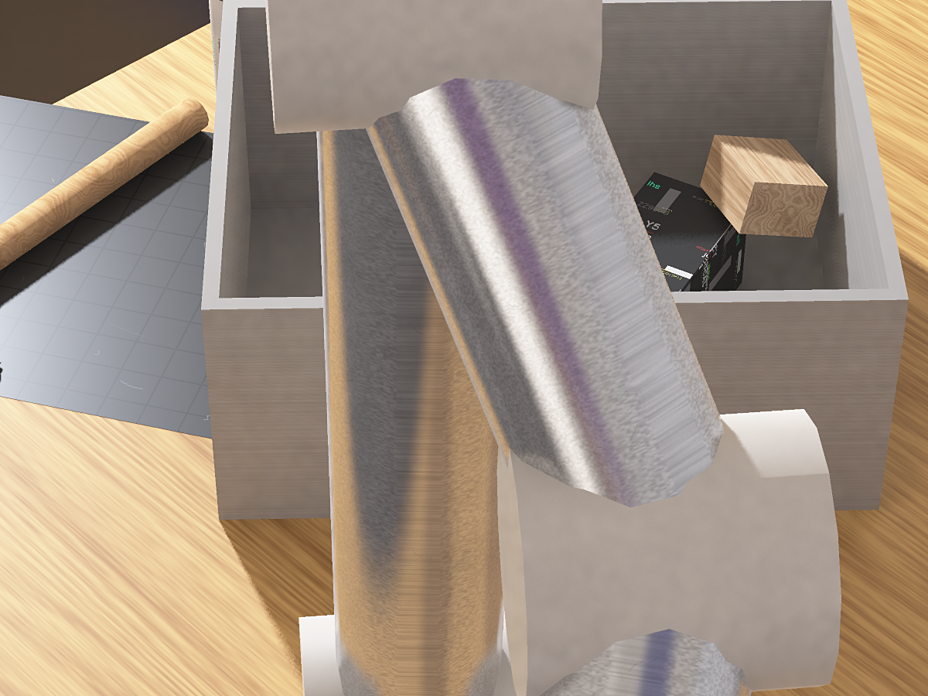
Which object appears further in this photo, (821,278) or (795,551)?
(821,278)

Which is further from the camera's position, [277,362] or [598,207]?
[277,362]

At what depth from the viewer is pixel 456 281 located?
99.3cm

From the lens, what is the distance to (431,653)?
128.4 cm

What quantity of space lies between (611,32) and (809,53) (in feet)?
0.430

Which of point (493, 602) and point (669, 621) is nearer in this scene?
point (669, 621)

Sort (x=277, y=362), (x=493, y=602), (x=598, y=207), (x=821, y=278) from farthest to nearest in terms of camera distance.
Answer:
(x=821, y=278), (x=277, y=362), (x=493, y=602), (x=598, y=207)

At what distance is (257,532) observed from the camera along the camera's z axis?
5.587 feet

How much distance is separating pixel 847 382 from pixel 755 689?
633mm

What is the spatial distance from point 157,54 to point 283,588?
0.539 m

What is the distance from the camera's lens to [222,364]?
5.329 feet

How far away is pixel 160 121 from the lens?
1.958 metres

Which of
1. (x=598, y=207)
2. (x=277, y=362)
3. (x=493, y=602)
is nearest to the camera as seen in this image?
(x=598, y=207)

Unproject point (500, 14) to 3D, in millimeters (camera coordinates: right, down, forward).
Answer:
(12, -112, 949)

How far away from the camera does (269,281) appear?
73.52 inches

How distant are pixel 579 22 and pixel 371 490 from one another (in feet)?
0.990

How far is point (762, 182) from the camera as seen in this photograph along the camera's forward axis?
1762 millimetres

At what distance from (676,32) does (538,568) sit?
35.11 inches

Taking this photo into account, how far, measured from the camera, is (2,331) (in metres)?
1.836

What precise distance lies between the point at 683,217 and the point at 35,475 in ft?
1.444

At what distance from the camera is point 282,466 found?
66.18 inches

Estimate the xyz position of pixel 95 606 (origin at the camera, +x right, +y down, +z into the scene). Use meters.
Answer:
(-0.216, 0.152, 1.658)

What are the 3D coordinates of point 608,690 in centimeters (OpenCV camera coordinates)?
(5.1, 12.0, 99.6)
